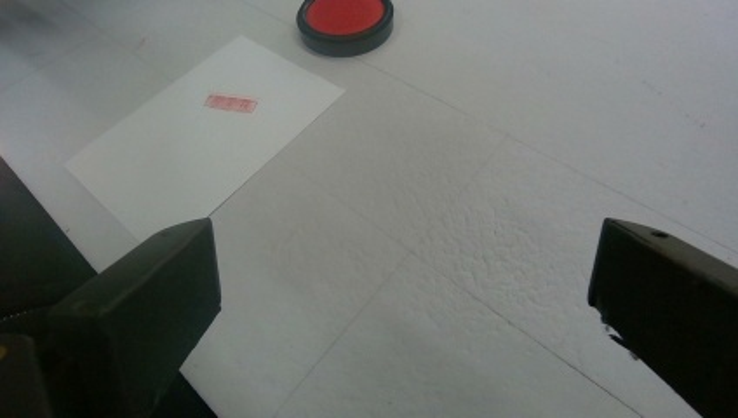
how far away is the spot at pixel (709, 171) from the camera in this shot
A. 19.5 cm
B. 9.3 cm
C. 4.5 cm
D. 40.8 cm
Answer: A
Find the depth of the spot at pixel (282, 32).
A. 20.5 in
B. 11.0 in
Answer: B
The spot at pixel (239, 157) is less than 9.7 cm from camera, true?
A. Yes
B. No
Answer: B
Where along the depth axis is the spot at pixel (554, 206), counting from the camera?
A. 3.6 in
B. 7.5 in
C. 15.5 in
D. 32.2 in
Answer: B
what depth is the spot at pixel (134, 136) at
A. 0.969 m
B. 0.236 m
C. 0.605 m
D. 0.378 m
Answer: B
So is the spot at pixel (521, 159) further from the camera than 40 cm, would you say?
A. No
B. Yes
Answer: A
